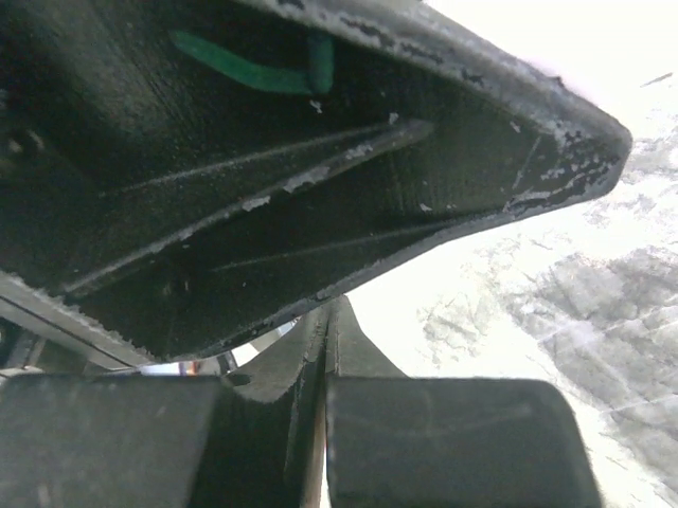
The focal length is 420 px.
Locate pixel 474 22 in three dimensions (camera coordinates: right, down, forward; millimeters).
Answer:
(51, -93, 167)

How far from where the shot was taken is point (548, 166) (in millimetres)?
59

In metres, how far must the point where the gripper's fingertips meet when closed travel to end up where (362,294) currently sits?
0.091

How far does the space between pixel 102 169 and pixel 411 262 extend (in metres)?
0.166

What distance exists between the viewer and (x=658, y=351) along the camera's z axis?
0.124 m

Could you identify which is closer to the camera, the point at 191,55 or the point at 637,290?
the point at 191,55

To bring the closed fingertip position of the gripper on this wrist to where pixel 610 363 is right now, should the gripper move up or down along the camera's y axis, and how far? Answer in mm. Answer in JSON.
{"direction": "down", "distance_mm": 18}

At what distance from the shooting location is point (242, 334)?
0.066 m

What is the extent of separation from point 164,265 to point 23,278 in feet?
0.067

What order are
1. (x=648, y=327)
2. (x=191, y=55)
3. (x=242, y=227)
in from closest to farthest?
(x=191, y=55)
(x=242, y=227)
(x=648, y=327)

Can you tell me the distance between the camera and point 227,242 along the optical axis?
0.065 m

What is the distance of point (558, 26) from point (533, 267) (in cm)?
8.3

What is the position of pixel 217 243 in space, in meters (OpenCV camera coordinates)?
(-0.020, -0.001, 0.065)

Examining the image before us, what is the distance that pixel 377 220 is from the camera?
0.066 meters

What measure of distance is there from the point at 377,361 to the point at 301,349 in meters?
0.018

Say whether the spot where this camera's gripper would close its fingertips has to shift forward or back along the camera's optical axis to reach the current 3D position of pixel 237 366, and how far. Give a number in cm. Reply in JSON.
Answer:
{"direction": "forward", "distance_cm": 25.0}

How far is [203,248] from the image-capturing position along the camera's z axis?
0.065 meters

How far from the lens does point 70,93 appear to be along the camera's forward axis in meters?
0.045

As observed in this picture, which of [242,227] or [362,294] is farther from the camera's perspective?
[362,294]

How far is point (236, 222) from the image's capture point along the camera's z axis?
6.2 cm

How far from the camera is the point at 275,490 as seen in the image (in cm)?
6.0

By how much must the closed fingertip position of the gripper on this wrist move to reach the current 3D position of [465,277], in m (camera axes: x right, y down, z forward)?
(0.056, -0.007, 0.030)

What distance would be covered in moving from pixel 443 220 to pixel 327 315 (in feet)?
0.200

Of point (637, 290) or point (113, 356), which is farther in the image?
point (637, 290)

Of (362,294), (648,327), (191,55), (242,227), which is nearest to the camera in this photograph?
(191,55)

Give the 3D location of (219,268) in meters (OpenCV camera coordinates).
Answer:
(-0.021, 0.003, 0.069)

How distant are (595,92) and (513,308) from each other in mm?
80
